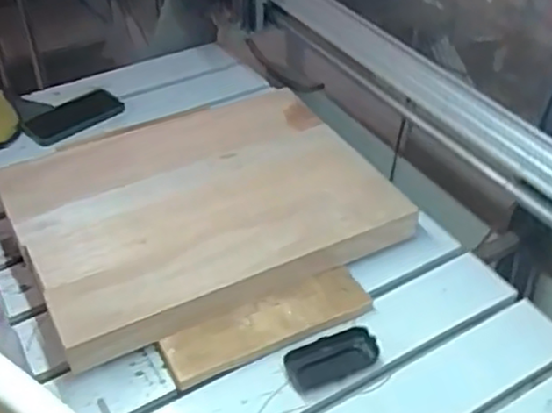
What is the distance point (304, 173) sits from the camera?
1007 millimetres

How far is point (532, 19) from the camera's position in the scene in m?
1.193

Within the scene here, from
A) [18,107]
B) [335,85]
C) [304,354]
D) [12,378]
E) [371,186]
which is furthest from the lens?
[335,85]

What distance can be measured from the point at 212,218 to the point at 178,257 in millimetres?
84

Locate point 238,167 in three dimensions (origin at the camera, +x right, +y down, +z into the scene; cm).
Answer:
(-5.4, -5.5, 100.4)

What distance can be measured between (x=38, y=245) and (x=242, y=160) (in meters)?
0.306

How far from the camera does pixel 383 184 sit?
983mm

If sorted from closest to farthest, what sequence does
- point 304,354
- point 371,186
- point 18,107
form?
point 304,354, point 371,186, point 18,107

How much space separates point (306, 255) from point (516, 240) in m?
0.333

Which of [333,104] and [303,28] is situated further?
[333,104]

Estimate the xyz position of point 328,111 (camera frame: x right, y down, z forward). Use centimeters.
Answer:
(10.8, -19.4, 143.4)

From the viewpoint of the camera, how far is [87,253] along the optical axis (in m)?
0.870

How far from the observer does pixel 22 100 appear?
1.199m

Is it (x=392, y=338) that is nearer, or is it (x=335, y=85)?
(x=392, y=338)

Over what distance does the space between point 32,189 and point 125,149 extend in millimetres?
139

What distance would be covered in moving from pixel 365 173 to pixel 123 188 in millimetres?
345

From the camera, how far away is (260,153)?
3.414 ft

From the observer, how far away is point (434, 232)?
3.238ft

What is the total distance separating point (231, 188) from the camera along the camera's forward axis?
3.190ft

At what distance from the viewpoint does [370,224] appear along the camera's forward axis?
0.905 meters

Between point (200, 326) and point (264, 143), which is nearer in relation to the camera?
point (200, 326)

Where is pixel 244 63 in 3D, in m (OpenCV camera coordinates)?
(-0.061, -0.278, 1.370)

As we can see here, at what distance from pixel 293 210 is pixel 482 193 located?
446 millimetres
